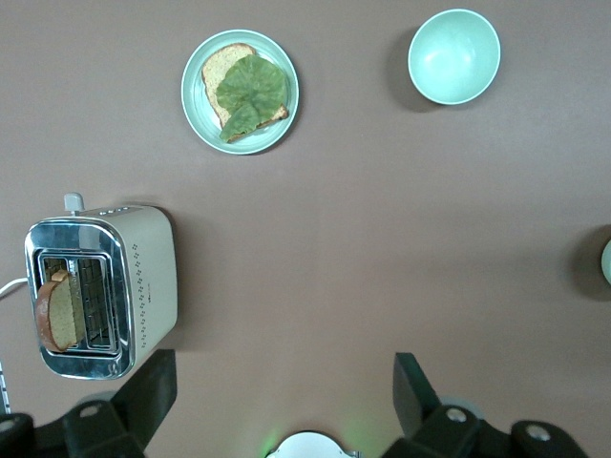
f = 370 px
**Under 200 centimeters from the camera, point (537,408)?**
yep

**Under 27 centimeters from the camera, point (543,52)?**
nope

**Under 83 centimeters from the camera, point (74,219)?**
yep

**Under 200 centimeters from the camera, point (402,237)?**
yep

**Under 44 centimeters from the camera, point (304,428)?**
nope

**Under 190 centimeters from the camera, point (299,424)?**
yep

